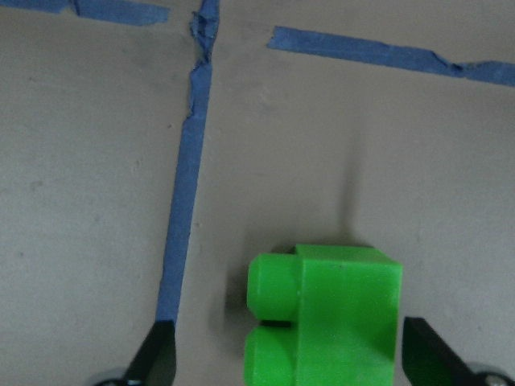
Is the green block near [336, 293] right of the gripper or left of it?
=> Right!
